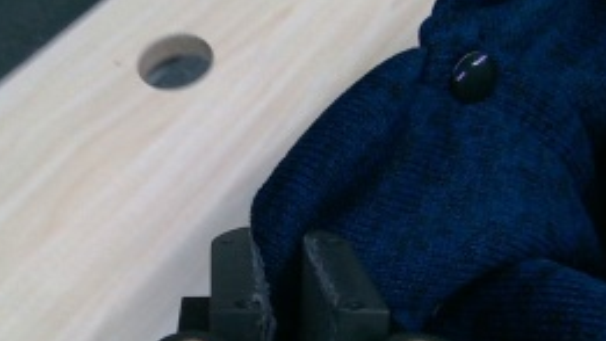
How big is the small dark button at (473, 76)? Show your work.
True size ≈ 1.2 cm
Edges: (473, 52), (473, 100)
Size in pixels = 100 - 52 = 48 px
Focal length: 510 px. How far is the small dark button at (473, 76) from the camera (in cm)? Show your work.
Depth = focal length × true size / size in pixels = 510 × 1.2 / 48 = 12.8 cm
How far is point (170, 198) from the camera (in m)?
0.28
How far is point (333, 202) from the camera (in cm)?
10.1
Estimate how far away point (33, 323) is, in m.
0.26
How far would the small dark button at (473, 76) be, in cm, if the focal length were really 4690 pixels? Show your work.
Depth = focal length × true size / size in pixels = 4690 × 1.2 / 48 = 117.2 cm
